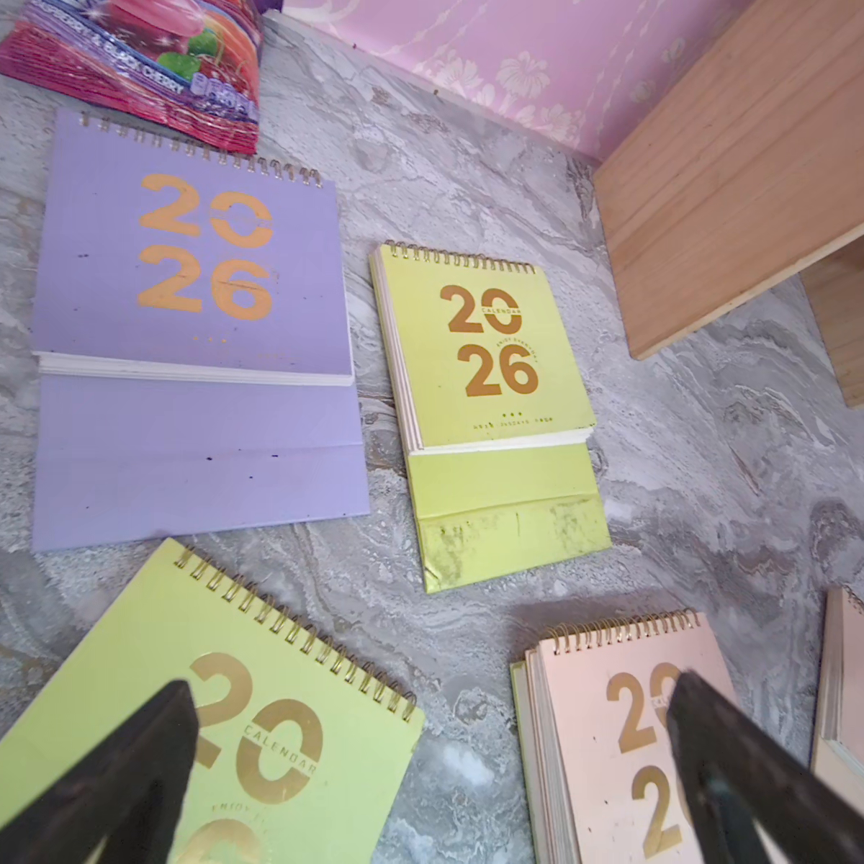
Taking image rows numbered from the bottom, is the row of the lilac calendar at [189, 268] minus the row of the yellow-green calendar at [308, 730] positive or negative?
Positive
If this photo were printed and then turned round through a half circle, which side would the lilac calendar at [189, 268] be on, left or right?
Right
